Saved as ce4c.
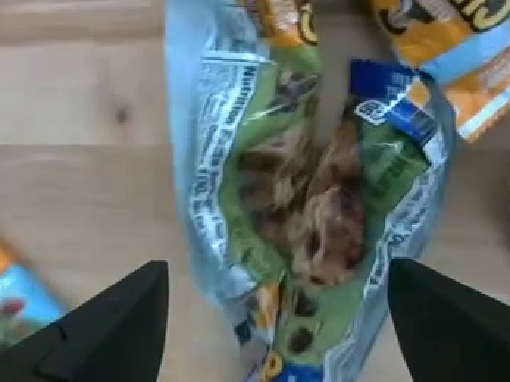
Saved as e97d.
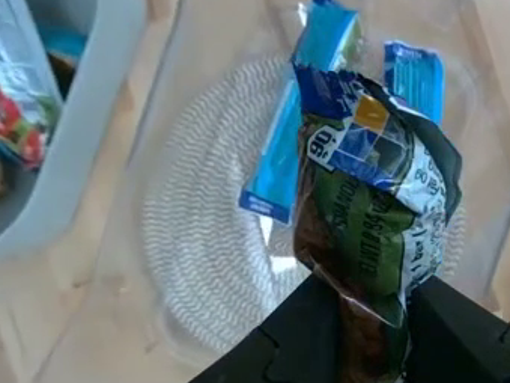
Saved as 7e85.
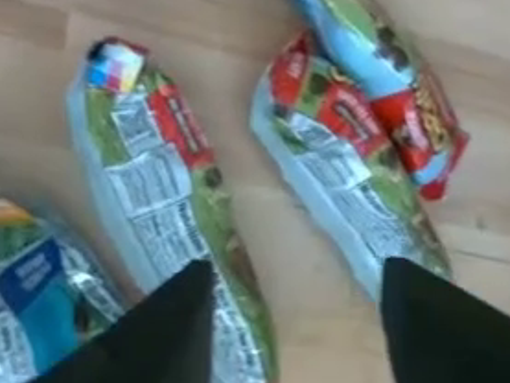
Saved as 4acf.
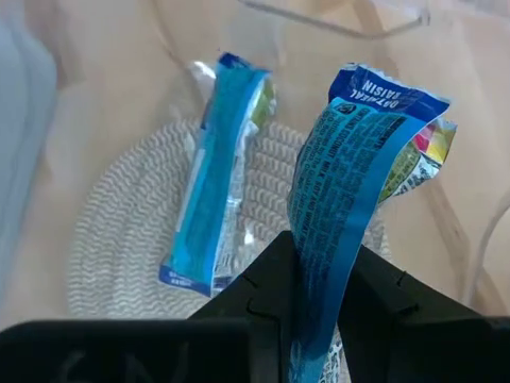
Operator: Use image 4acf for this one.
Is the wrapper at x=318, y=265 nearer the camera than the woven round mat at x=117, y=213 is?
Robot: Yes.
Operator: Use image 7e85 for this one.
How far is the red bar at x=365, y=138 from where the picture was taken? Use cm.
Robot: 20.5
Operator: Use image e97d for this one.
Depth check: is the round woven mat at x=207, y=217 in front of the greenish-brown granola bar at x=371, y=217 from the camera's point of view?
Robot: No.
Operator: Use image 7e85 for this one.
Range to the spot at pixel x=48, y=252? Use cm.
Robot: 17.7
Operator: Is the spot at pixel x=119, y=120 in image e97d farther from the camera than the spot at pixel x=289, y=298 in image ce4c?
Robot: Yes.
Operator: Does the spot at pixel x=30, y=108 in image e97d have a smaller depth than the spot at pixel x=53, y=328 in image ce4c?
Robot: No.
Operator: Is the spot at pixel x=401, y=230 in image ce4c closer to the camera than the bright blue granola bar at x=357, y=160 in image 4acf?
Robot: No.
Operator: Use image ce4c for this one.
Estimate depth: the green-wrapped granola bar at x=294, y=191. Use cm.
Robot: 13.5
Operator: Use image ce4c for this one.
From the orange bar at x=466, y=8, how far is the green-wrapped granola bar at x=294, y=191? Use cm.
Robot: 6.2
